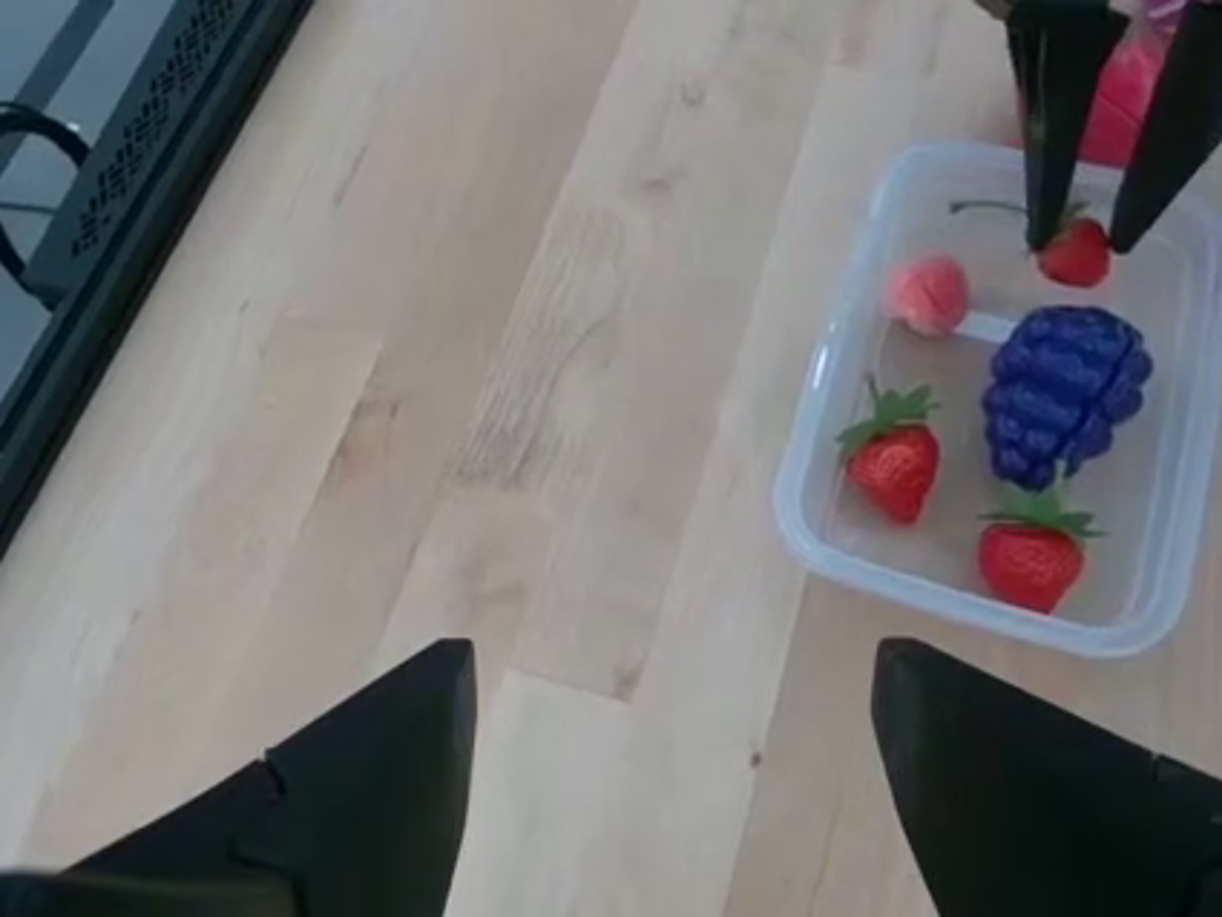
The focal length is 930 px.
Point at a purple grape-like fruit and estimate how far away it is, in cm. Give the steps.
Position in the image: (1071, 363)
Edge pixels: (998, 472), (1117, 317)
Span in pixels = √((1117 − 998)² + (472 − 317)²) = 195 px
True span ≈ 6.3 cm
Distance = focal length × true span / span in pixels = 930 × 6.3 / 195 = 30.0 cm
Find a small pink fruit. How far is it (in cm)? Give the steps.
Position in the image: (924, 297)
Edge pixels: (925, 260), (925, 334)
Span in pixels = 334 − 260 = 74 px
True span ≈ 2.7 cm
Distance = focal length × true span / span in pixels = 930 × 2.7 / 74 = 33.9 cm
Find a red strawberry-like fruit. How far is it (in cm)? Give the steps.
Position in the image: (1033, 559)
Edge pixels: (994, 512), (1077, 579)
Span in pixels = √((1077 − 994)² + (579 − 512)²) = 107 px
True span ≈ 3.4 cm
Distance = focal length × true span / span in pixels = 930 × 3.4 / 107 = 29.6 cm
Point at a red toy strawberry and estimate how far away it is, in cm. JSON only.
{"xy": [1079, 254], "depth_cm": 29.8}
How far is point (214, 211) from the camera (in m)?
0.417
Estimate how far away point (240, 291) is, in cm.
40.1
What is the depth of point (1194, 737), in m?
0.303
